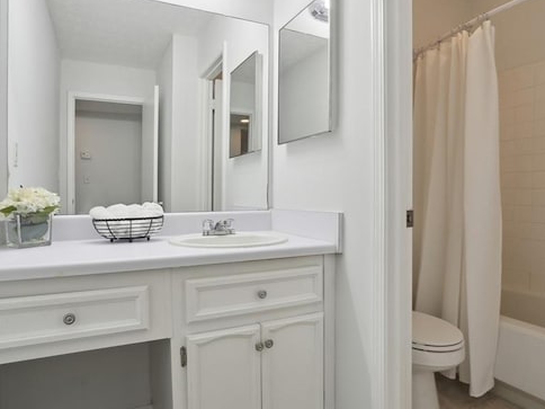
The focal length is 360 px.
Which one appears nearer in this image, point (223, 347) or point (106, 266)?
point (106, 266)

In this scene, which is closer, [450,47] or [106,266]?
[106,266]

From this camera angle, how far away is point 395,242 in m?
1.23

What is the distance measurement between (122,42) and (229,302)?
1.27m

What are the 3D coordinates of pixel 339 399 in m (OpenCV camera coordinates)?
(0.26, 0.76, 1.43)

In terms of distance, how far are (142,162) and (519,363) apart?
201 centimetres

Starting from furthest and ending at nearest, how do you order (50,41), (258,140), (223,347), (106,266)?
(258,140) > (50,41) > (223,347) > (106,266)

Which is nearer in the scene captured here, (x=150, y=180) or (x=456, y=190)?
(x=150, y=180)

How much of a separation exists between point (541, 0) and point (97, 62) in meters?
2.66

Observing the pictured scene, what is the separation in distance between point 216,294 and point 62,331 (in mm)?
455

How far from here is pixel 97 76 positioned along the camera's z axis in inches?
62.1

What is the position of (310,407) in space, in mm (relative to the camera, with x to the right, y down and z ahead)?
(140, 766, 1379)

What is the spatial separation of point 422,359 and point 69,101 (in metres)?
1.88

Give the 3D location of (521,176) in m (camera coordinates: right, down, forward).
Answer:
(1.64, -0.19, 2.43)

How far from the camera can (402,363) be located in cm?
127

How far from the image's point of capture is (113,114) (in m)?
1.60

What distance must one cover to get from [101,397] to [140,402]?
6.7 inches

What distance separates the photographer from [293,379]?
4.41 feet

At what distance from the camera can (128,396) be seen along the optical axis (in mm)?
1618

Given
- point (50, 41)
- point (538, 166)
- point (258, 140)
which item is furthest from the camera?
point (538, 166)

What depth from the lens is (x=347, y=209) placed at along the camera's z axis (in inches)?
54.1

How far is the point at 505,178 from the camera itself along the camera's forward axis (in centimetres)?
252

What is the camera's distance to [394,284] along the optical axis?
1241 millimetres
